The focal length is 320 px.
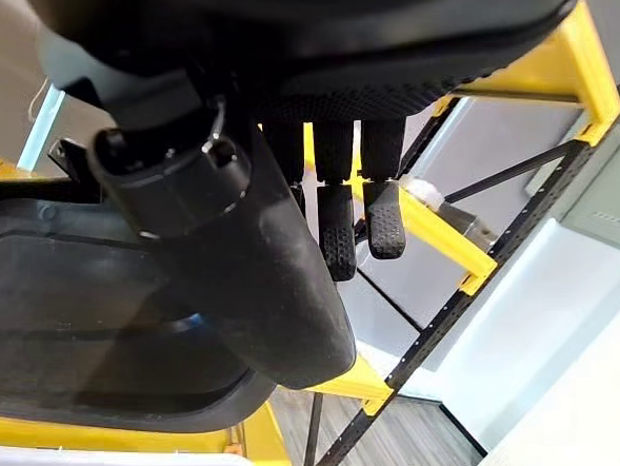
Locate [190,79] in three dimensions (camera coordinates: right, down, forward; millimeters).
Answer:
(-18, -23, 48)

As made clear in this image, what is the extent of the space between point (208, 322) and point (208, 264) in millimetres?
20

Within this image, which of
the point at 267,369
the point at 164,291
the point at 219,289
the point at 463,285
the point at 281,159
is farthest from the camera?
the point at 463,285

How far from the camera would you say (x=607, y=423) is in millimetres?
1300

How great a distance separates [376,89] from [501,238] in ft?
2.52

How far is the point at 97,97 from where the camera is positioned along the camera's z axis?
0.05 metres

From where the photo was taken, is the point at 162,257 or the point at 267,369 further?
the point at 267,369

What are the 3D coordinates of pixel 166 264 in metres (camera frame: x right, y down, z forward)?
(-0.028, 0.006, 0.063)

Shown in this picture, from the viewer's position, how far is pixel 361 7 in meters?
0.04

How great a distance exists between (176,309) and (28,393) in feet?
0.23

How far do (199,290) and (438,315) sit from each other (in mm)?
736

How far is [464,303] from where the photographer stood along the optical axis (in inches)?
27.42

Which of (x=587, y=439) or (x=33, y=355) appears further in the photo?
(x=587, y=439)

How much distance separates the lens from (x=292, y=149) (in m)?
0.12

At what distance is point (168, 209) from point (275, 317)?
0.130 ft

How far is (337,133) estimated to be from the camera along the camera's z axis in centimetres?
12.7

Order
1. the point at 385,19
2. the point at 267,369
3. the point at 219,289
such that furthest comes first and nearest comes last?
1. the point at 267,369
2. the point at 219,289
3. the point at 385,19

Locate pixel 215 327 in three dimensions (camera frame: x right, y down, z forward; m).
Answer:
(-0.023, 0.023, 0.078)

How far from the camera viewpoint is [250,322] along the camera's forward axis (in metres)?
0.08

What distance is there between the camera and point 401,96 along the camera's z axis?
0.225 feet

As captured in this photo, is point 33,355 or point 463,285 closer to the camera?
point 33,355

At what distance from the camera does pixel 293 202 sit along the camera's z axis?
7.3cm

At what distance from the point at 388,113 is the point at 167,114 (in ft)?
0.17
